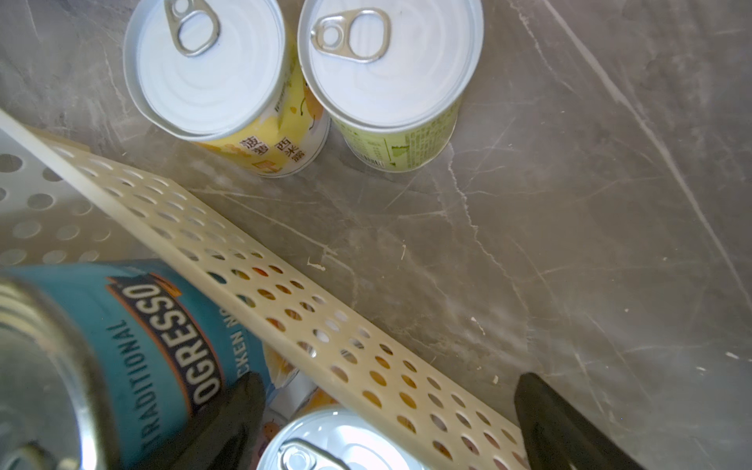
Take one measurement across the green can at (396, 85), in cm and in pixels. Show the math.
Actual size ≈ 6.4 cm
Edge pixels: (309, 85), (466, 85)
Size in pixels = 466 - 309 = 157 px
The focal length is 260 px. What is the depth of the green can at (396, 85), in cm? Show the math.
Depth = focal length × actual size / size in pixels = 260 × 6.4 / 157 = 10.6 cm
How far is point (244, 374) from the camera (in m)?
0.088
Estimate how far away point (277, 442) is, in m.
0.105
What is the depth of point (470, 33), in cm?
10.4
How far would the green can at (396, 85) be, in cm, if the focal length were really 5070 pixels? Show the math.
Depth = focal length × actual size / size in pixels = 5070 × 6.4 / 157 = 206.7 cm
